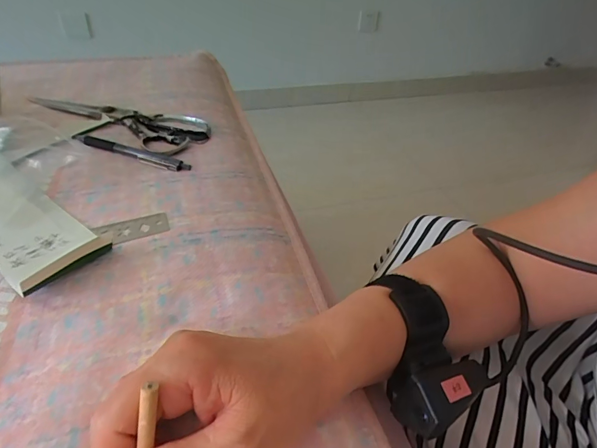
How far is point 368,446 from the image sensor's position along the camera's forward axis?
0.229m

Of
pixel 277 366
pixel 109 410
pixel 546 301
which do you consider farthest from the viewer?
pixel 546 301

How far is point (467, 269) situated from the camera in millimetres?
288

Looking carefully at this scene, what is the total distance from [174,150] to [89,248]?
0.604ft

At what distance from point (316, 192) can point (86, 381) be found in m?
1.251

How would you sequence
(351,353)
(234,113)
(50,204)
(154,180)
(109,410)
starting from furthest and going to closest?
(234,113) > (154,180) > (50,204) > (351,353) > (109,410)

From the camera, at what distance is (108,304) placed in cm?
27.9

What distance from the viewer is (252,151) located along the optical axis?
490 millimetres

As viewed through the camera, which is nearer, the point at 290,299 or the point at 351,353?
the point at 351,353

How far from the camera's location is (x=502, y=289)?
0.963ft

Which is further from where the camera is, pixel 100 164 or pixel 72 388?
pixel 100 164

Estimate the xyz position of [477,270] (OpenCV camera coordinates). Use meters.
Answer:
(0.136, 0.035, 0.291)

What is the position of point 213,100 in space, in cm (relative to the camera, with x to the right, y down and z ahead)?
(-12.7, -18.4, 57.3)

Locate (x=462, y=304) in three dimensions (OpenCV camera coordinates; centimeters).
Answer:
(11.6, 5.7, 27.1)

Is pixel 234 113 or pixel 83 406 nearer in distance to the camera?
pixel 83 406

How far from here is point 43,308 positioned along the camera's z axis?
0.897ft

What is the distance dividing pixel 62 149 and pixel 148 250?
0.196 meters

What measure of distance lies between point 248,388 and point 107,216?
24.3 cm

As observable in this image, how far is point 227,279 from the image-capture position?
30.3 cm

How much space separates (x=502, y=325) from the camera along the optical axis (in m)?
0.298

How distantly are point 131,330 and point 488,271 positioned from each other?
264 mm

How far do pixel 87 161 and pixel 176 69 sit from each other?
11.58 inches

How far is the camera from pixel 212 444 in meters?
0.166
